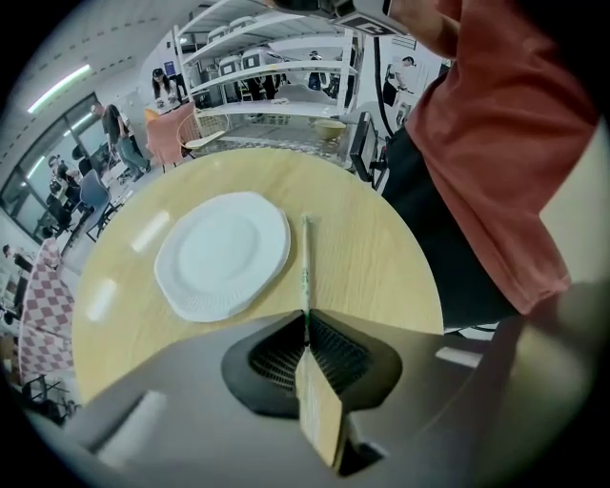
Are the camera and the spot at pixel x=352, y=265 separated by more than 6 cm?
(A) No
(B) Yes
B
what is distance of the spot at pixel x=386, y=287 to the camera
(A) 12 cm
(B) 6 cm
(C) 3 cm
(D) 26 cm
A
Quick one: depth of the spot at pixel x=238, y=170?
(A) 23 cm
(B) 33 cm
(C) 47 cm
A
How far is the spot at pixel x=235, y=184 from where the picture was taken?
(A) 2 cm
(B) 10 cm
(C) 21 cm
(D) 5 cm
C
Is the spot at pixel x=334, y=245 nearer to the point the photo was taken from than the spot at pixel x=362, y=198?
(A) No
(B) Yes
B
